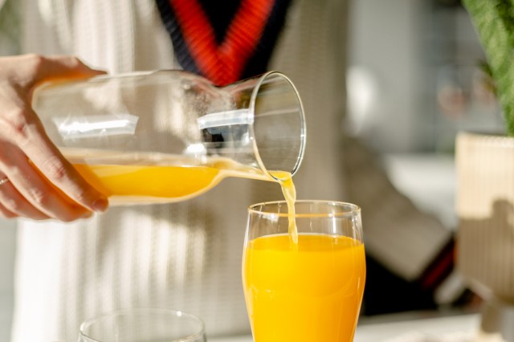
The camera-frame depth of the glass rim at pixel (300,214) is 24.3 inches.
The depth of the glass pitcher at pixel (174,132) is 25.5 inches.
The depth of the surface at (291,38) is 36.4 inches.
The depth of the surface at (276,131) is 25.2 inches.
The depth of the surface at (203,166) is 25.7 inches.
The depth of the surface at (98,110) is 26.3 inches.
